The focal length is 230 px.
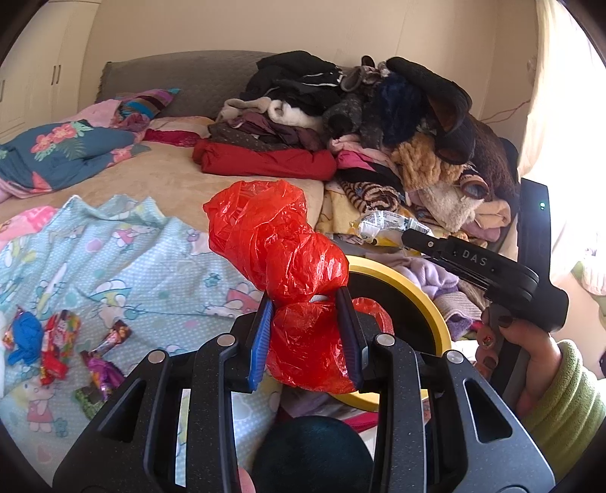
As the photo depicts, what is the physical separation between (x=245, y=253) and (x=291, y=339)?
0.164 ft

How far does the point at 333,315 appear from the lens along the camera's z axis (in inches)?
4.16

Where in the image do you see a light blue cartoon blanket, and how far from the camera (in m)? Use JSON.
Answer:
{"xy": [133, 262], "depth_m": 0.288}

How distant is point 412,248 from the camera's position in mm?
216

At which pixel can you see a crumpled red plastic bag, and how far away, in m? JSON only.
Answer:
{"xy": [277, 243], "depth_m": 0.116}

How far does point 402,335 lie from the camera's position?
377 millimetres

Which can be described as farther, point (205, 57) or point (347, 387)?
point (205, 57)

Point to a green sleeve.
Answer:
(561, 394)

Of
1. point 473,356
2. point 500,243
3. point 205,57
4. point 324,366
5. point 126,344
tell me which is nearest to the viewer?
point 324,366

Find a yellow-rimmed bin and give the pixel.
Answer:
(424, 292)

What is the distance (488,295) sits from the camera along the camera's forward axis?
0.148 m

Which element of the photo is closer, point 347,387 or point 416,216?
point 347,387

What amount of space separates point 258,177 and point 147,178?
384mm

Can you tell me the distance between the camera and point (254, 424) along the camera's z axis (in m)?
0.191

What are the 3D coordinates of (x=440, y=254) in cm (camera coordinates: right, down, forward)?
(11.6, 1.1, 17.2)

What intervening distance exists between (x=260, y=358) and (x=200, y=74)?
169.5cm

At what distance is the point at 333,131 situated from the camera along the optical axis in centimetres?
80.2

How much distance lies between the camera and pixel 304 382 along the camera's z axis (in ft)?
0.347

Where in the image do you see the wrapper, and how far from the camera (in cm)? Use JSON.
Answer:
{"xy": [386, 224], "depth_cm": 23.1}

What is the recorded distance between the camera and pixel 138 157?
29.90 inches

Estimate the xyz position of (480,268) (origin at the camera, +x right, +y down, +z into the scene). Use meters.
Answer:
(0.129, 0.020, 0.132)

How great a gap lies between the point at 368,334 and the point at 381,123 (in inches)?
33.07
